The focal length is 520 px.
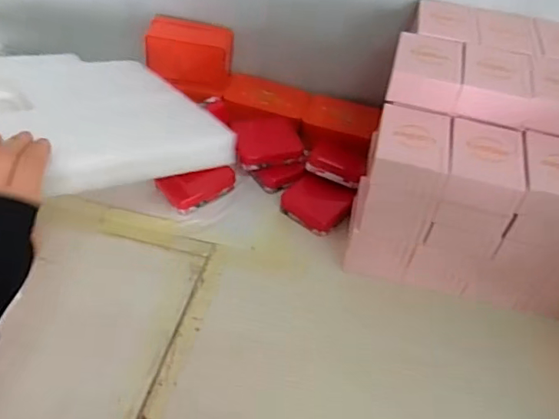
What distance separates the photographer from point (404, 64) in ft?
1.707

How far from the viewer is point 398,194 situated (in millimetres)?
493

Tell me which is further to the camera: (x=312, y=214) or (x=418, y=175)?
(x=312, y=214)

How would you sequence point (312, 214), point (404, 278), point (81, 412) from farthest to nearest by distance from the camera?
point (312, 214) > point (404, 278) > point (81, 412)

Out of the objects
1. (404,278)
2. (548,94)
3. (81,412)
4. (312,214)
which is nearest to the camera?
(81,412)

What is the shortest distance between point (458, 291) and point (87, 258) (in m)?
0.409

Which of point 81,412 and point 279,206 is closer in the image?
point 81,412

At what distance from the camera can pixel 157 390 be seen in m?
0.475

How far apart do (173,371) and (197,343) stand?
3.5 cm

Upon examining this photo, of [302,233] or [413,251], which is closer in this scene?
[413,251]

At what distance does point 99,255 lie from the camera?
56.8 centimetres

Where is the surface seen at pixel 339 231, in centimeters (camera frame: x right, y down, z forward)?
(7.0, 2.6, 61.5)

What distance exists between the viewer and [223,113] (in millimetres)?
634

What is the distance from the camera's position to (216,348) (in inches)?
19.88

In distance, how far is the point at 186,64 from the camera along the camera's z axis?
0.685 metres

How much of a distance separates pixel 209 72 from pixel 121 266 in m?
0.288

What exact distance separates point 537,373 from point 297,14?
52.4 centimetres

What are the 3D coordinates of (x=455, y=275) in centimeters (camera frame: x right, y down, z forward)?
(18.8, 7.0, 55.9)

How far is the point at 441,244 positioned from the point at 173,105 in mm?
307

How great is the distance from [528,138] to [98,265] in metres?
0.459

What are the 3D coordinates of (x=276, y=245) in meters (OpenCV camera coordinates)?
(-0.004, 0.042, 0.600)

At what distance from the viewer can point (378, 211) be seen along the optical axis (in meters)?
0.511

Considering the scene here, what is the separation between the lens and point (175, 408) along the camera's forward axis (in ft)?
1.520
